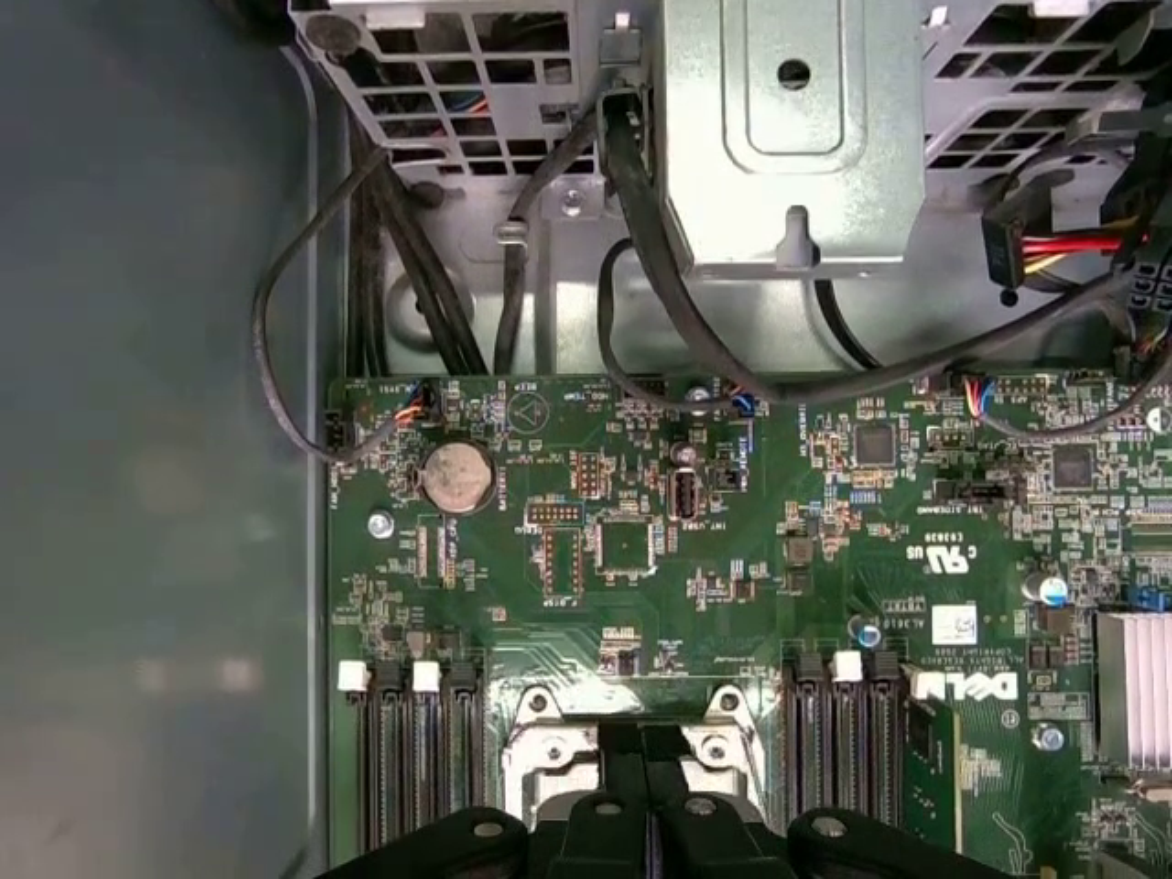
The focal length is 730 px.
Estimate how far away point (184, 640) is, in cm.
14.6
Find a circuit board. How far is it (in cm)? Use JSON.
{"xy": [645, 557], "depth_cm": 21.4}
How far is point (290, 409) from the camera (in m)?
0.197
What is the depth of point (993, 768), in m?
0.210
